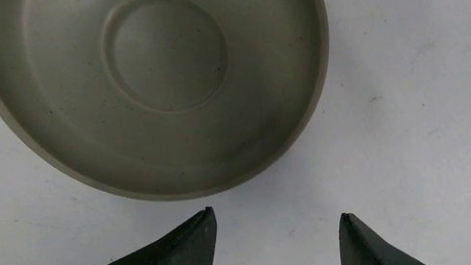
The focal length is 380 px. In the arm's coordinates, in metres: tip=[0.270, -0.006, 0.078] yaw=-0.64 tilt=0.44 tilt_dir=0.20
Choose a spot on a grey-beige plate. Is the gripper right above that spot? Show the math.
Grey-beige plate: pixel (157, 66)
Spot straight below the gripper: (247, 149)
Error right in the picture ≈ -0.038 m
Error up in the picture ≈ 0.046 m
Picture right, in the arm's axes = (cos(yaw), sin(yaw)) = (cos(-0.64), sin(-0.64)) = (0.802, -0.597)
Picture up, in the arm's axes = (-sin(yaw), cos(yaw)) = (0.597, 0.802)
Move = error right × picture right + error up × picture up = -0.038 × (0.802, -0.597) + 0.046 × (0.597, 0.802) = (-0.003, 0.060) m
New position = tip + move = (0.270, -0.006) + (-0.003, 0.060) = (0.267, 0.054) m
Length of the move = √((-0.003)² + 0.060²) = 0.060 m
Lined up (within 0.02 m)? 0.060 ≥ 0.02, so no
